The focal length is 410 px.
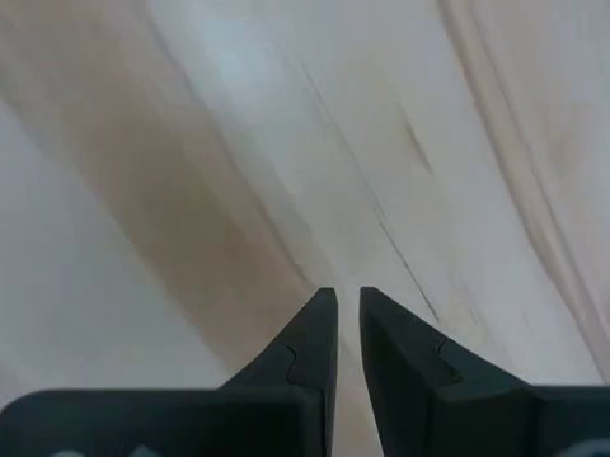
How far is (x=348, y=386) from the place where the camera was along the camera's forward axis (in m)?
0.135

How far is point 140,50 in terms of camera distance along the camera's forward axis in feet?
0.344

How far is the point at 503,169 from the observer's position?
5.50 inches

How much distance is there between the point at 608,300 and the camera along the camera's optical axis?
0.161 metres

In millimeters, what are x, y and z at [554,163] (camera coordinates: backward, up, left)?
(-145, 23, -89)

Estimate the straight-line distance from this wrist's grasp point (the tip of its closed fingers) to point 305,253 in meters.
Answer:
0.022

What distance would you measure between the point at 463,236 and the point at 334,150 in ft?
0.177

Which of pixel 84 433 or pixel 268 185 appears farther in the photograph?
pixel 268 185

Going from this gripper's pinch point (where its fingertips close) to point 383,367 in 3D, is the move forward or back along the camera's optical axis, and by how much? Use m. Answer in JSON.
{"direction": "back", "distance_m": 0.025}

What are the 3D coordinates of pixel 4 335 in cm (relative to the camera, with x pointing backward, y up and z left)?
(-10.5, -2.8, 7.7)

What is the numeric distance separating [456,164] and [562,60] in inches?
2.12

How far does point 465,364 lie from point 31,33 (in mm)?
118

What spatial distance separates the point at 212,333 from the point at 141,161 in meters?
0.052

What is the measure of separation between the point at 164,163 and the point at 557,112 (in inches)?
5.17

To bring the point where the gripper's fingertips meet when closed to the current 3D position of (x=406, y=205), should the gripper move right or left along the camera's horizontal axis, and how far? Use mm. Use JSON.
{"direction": "right", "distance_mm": 21}

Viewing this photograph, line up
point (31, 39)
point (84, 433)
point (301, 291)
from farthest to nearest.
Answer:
point (301, 291) > point (31, 39) > point (84, 433)

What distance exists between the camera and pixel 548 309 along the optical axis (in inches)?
6.04

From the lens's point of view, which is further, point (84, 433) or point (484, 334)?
point (484, 334)

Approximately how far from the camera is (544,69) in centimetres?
13.9

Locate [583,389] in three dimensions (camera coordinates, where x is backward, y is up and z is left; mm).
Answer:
(-35, -14, -24)

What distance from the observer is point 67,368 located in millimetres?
110

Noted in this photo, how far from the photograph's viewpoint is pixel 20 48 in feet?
0.321

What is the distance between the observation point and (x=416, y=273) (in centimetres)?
13.6

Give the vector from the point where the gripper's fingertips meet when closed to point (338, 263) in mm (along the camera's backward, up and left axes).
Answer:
(-19, 8, 1)

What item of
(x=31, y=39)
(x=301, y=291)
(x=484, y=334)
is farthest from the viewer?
(x=484, y=334)

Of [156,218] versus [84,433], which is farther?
[156,218]

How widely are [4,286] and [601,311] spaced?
0.203m
